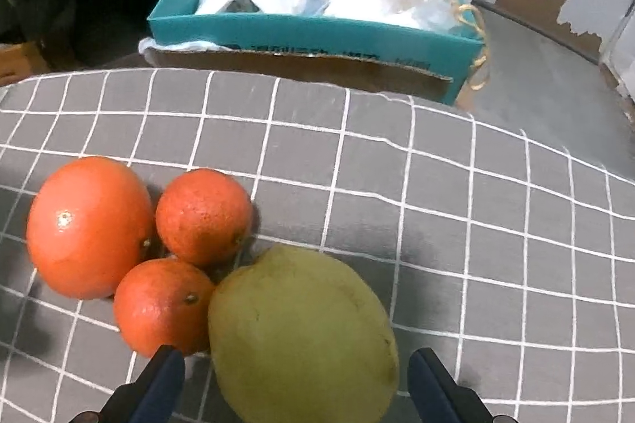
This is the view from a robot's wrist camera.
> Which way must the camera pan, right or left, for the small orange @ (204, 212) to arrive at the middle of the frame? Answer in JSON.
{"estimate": "left"}
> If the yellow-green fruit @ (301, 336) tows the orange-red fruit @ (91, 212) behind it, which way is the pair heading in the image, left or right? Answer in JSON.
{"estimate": "right"}
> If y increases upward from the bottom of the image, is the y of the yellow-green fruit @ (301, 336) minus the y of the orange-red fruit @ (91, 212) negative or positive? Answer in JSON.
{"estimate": "negative"}
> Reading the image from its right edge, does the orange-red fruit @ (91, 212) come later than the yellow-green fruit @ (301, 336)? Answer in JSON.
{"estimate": "yes"}
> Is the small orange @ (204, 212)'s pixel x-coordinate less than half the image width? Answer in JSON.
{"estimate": "yes"}
